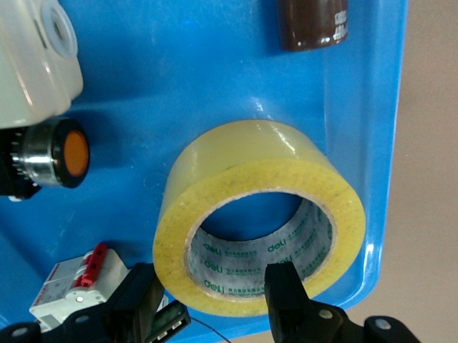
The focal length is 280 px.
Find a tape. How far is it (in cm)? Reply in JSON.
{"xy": [242, 158], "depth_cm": 11.2}
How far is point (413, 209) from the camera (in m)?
0.196
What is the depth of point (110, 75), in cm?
12.8
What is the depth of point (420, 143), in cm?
16.8
